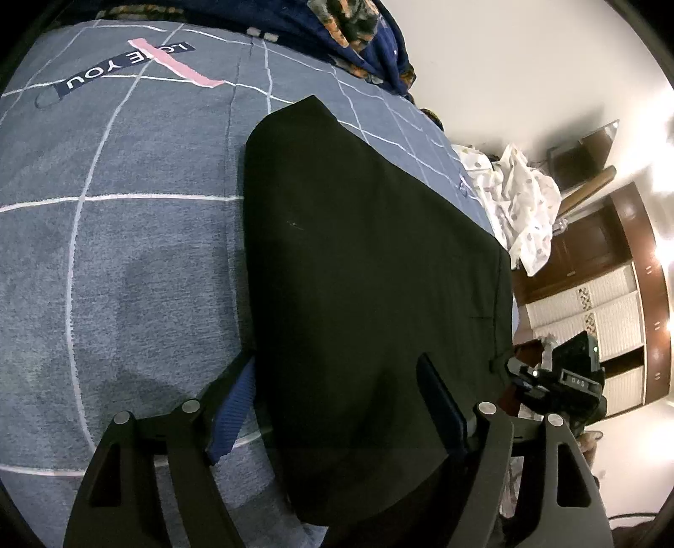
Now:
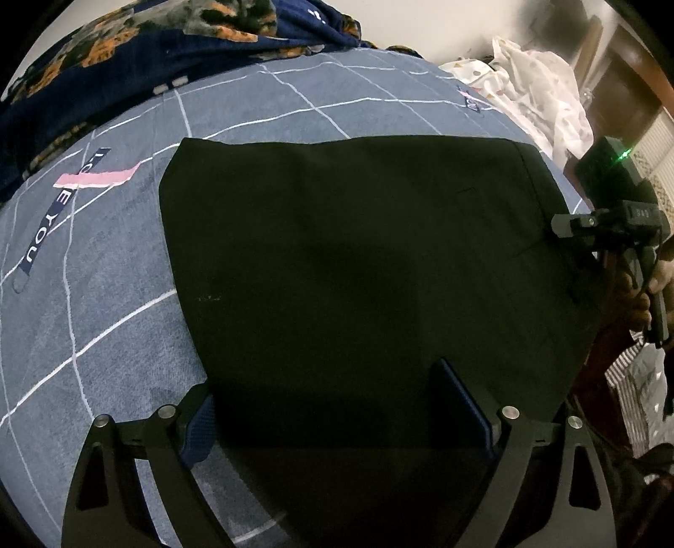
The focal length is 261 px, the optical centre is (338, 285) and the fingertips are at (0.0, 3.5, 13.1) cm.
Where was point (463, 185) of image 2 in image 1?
[458, 252]
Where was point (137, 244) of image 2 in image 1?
[199, 143]
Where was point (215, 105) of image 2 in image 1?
[294, 78]
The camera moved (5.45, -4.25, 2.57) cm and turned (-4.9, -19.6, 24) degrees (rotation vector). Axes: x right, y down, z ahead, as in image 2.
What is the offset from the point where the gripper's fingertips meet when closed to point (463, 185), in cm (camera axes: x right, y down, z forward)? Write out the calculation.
In image 1: (458, 252)
Lens distortion: too large to triangulate
Estimated depth ≈ 15.3 cm
Right of the camera ≈ 8.5 cm
Down from the camera ≈ -6.8 cm
Offset = (right, down, depth) − fingertips = (8.5, -6.8, 15.3) − (0.0, 3.5, 13.1) = (8.5, -10.3, 2.2) cm
Would the fingertips close on that exact spot? no
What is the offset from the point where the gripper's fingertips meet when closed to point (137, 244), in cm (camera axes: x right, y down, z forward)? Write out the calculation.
In image 1: (199, 143)
Lens distortion: too large to triangulate
Estimated depth ≈ 12.6 cm
Right of the camera ≈ -12.5 cm
Down from the camera ≈ -2.5 cm
Offset = (right, down, depth) − fingertips = (-12.5, -2.5, 12.6) − (0.0, 3.5, 13.1) = (-12.5, -6.0, -0.5) cm
Would the fingertips close on that exact spot? no
